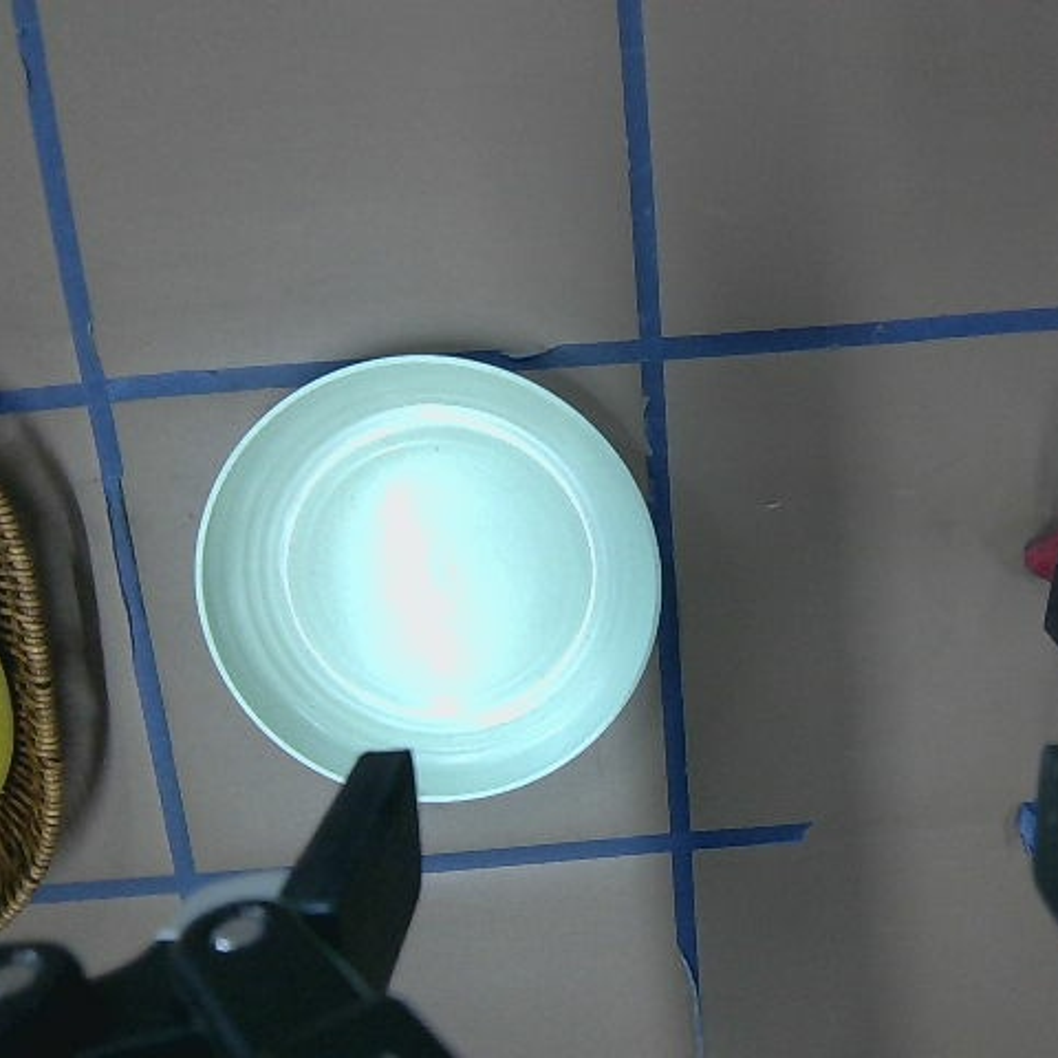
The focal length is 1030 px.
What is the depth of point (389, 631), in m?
0.46
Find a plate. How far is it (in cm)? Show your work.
Location: (428, 574)
Opposite edges: (197, 578), (657, 578)
Size in the image = 657 − 197 = 460 px
True size ≈ 19.7 cm
Distance from the camera = focal length × true size ÷ size in the image = 1030 × 19.7 ÷ 460 = 44.1 cm
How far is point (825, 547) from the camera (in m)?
0.47
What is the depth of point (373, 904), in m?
0.12
